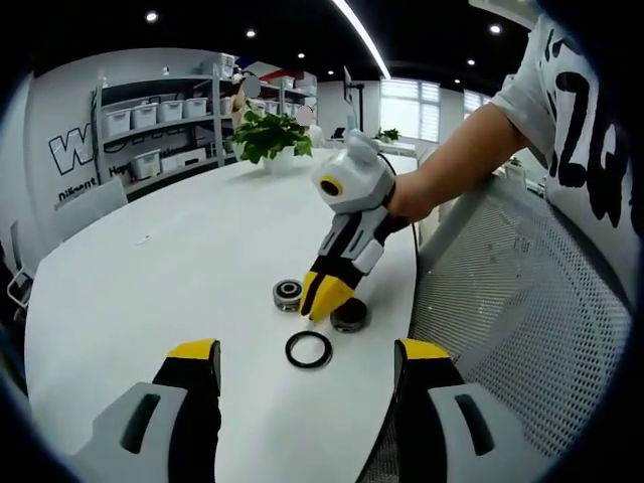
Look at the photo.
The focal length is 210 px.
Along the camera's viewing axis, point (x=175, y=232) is 43 centimeters out.
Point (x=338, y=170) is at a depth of 20 centimeters.
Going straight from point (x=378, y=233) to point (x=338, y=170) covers 7 centimeters.
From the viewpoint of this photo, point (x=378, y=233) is 21 centimeters away.
